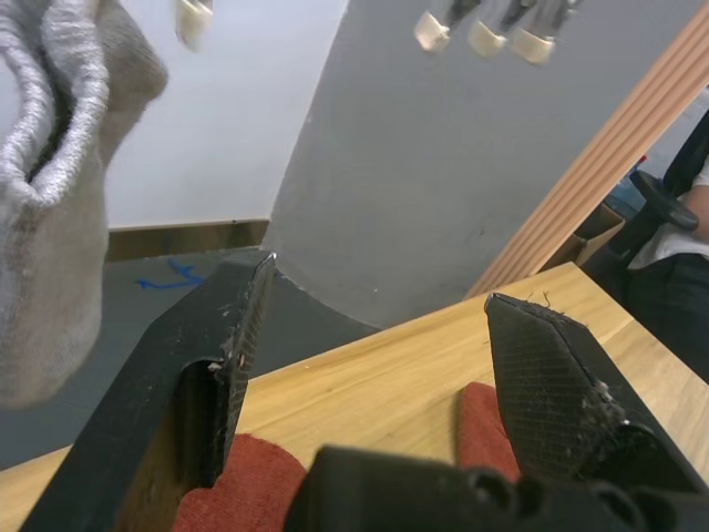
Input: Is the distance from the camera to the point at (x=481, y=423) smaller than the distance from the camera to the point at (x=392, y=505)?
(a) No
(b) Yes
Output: a
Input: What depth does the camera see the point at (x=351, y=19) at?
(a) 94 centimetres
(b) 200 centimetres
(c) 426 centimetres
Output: a
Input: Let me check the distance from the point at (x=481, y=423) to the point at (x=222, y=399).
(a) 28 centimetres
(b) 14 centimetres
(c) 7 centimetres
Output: a
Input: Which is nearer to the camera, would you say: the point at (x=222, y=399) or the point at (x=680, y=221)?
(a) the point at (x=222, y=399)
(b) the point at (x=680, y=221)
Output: a
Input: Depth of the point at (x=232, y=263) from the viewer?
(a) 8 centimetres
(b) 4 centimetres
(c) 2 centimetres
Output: a
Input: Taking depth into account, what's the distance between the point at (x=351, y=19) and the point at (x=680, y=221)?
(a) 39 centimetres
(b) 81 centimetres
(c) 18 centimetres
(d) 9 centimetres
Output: b
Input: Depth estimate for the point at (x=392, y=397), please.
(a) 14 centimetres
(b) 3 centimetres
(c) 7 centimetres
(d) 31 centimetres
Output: d
